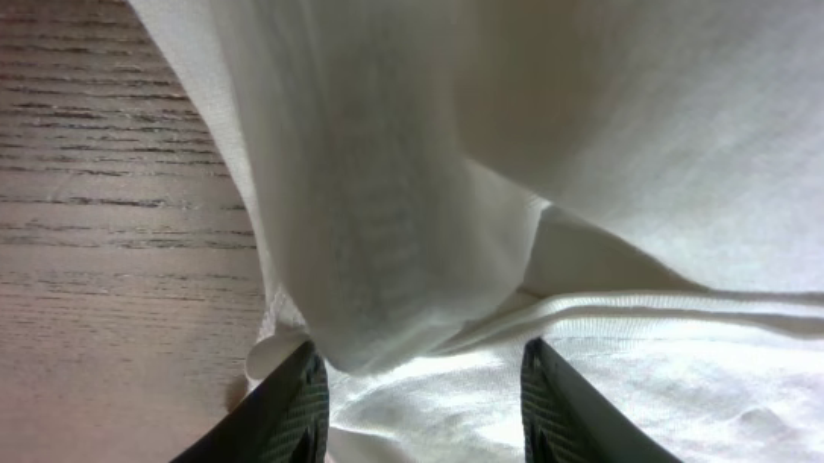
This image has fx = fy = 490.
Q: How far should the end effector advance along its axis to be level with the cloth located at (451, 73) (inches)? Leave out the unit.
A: 0.3
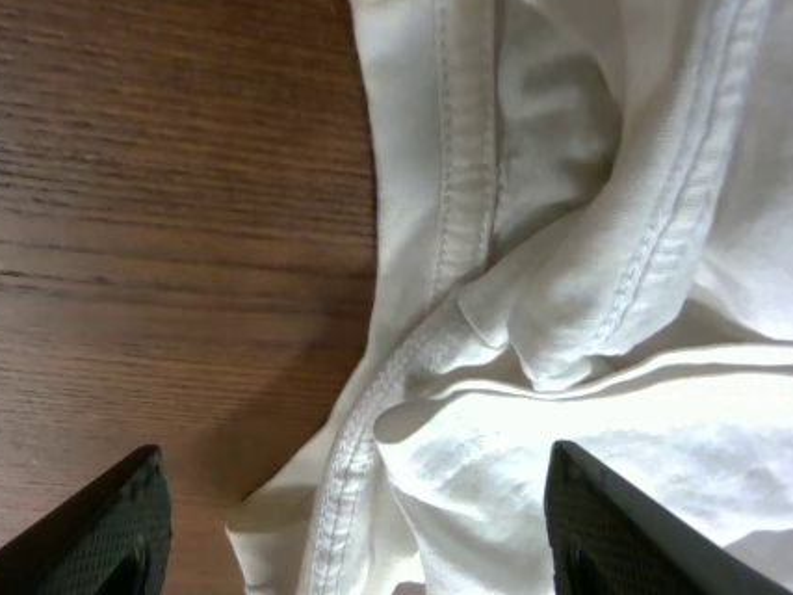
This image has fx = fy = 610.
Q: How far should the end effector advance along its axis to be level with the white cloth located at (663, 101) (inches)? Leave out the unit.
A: 0.4
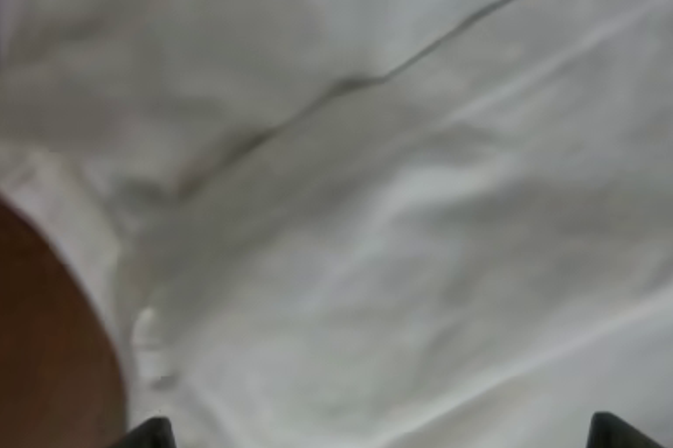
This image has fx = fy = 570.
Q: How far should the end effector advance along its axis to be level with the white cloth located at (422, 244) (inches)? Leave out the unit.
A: 3.1
